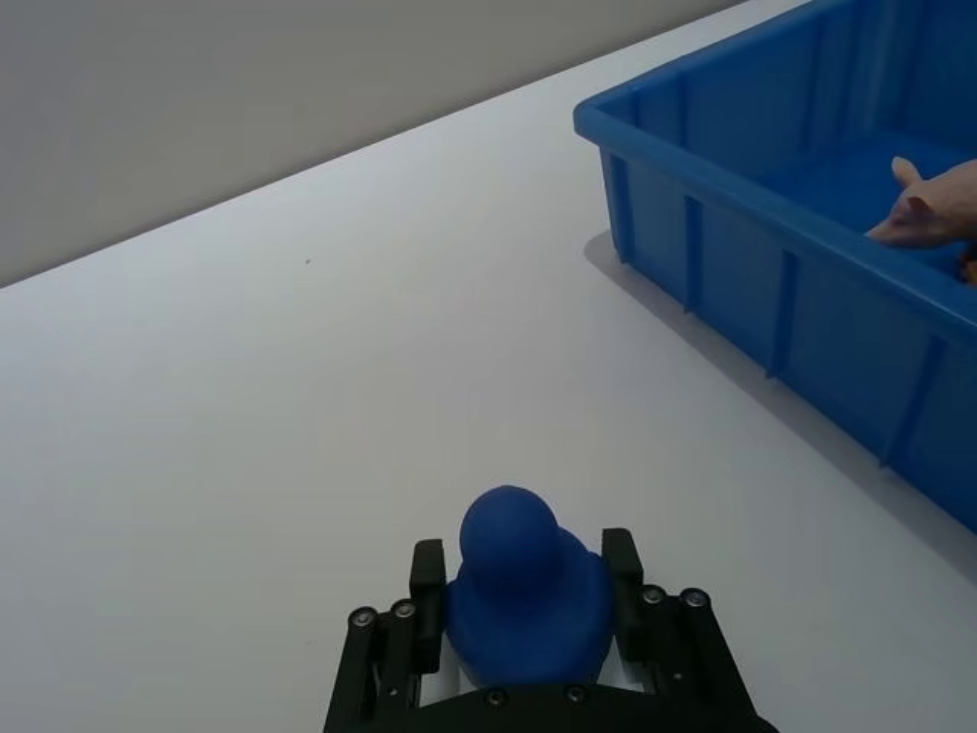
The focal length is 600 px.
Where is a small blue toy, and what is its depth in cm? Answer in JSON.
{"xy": [521, 573], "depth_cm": 15.0}
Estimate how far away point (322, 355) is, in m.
0.276
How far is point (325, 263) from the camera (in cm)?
33.0
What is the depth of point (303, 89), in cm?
41.8
